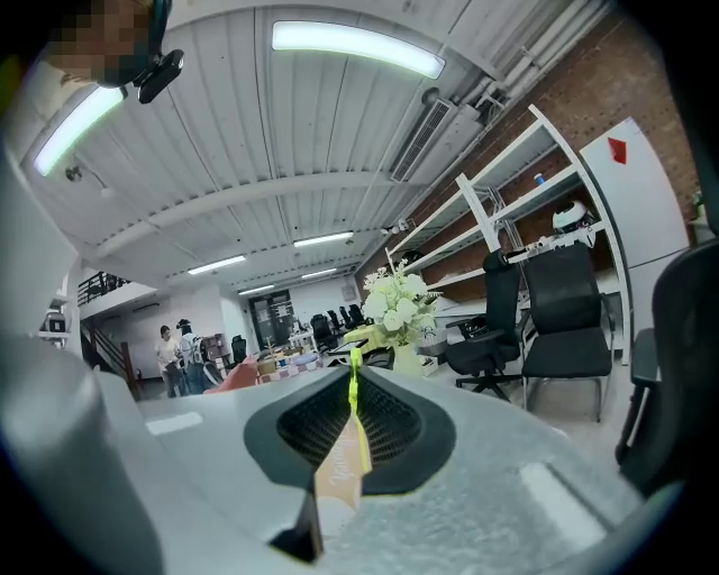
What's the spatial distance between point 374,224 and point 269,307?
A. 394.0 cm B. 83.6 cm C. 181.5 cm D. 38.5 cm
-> A
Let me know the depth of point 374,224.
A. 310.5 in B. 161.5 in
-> B
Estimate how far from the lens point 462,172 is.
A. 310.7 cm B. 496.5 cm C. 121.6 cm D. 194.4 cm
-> D
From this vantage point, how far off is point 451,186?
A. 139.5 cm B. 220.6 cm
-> B
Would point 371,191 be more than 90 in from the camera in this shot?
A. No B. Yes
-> B
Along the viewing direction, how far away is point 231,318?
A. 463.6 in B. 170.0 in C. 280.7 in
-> B
